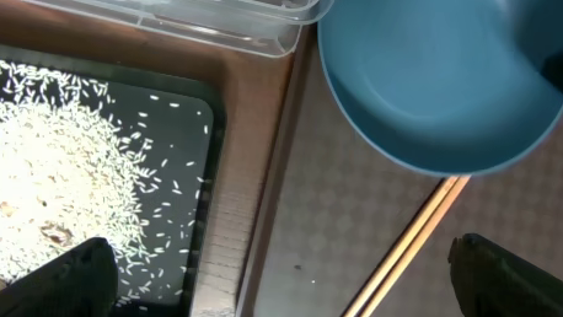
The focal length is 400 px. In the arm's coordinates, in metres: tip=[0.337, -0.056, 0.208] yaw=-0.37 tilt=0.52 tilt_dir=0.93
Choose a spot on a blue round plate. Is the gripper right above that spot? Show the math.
Blue round plate: at (445, 23)
Spot straight below the gripper: (236, 172)
Gap right in the picture ≈ 0.171 m
Gap up in the picture ≈ 0.123 m
Picture right, in the arm's axes = (cos(yaw), sin(yaw)) = (cos(-0.37), sin(-0.37)) = (0.932, -0.362)
Picture up, in the arm's axes = (-sin(yaw), cos(yaw)) = (0.362, 0.932)
Move = gap right × picture right + gap up × picture up = 0.171 × (0.932, -0.362) + 0.123 × (0.362, 0.932) = (0.204, 0.053) m
Target = tip + move = (0.337, -0.056) + (0.204, 0.053) = (0.541, -0.003) m
Length of the move = √(0.204² + 0.053²) = 0.211 m
Lined up (within 0.02 m)? 0.211 ≥ 0.02, so no
